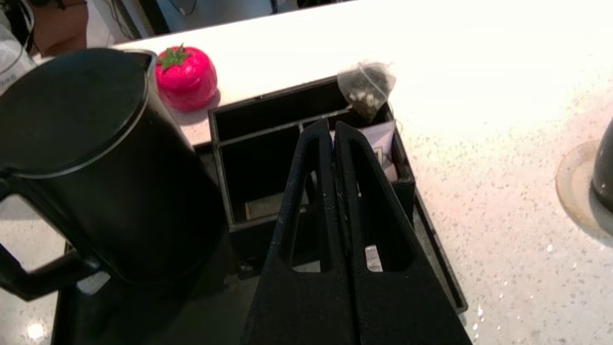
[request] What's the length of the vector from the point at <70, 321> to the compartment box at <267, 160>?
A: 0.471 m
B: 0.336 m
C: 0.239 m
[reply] C
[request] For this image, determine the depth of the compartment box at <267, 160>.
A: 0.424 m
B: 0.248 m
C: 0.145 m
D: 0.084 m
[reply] A
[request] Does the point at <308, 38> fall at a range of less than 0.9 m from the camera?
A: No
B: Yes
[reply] B
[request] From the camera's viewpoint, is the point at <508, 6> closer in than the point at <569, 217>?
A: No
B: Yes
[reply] A
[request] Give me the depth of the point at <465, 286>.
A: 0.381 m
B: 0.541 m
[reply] A
